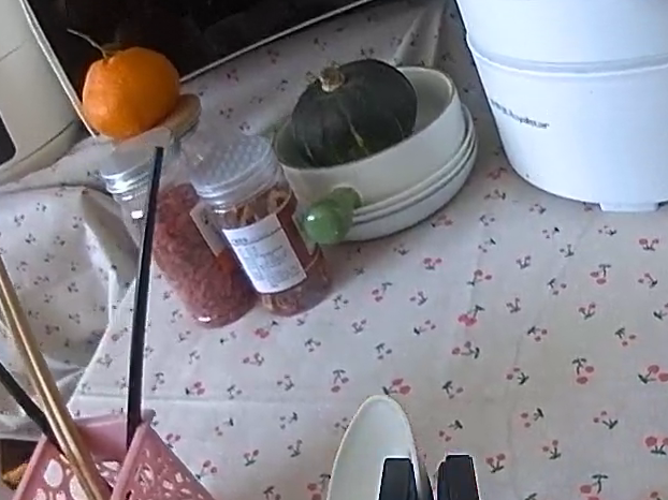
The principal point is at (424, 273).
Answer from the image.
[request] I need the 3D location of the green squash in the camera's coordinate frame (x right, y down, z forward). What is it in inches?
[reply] -2.1, -5.7, 18.1
